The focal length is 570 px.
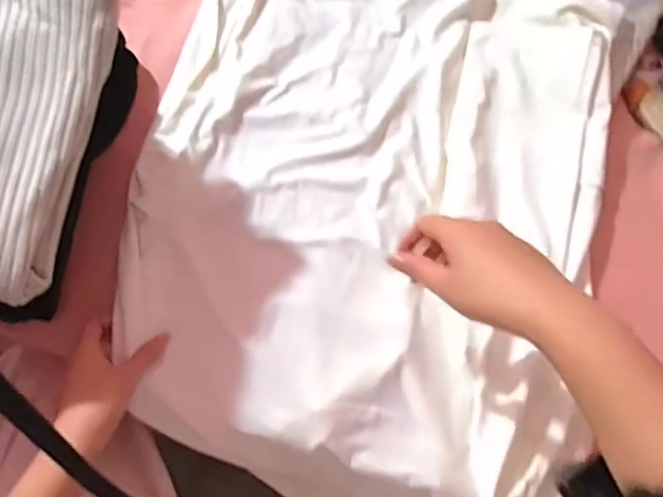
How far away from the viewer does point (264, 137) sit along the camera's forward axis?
573 mm

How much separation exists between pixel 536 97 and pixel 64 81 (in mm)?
483

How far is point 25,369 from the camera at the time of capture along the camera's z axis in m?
0.529

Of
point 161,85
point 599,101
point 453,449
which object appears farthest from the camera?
point 599,101

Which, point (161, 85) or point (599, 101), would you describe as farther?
point (599, 101)

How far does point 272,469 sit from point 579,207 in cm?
39.1

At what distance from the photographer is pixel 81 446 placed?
385mm

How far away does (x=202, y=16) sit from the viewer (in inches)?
24.13

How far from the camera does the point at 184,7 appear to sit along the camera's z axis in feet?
2.064

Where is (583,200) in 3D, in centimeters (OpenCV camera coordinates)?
(23.9, -5.0, 60.9)

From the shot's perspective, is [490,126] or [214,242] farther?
[490,126]

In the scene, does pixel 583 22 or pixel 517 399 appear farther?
pixel 583 22

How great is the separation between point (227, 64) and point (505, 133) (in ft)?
0.986

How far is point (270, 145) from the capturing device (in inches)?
22.46

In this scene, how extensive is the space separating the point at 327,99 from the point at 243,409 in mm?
329

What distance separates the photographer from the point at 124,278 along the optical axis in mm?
480

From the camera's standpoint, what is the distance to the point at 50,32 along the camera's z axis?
0.393 metres

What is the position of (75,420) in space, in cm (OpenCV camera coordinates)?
(-18.4, 12.3, 38.6)

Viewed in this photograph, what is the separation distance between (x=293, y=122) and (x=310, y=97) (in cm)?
3.8

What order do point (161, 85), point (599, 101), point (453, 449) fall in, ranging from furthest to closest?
1. point (599, 101)
2. point (161, 85)
3. point (453, 449)

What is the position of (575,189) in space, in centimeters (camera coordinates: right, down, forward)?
(23.3, -6.1, 61.3)

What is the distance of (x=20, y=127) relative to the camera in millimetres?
379

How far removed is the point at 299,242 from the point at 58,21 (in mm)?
288
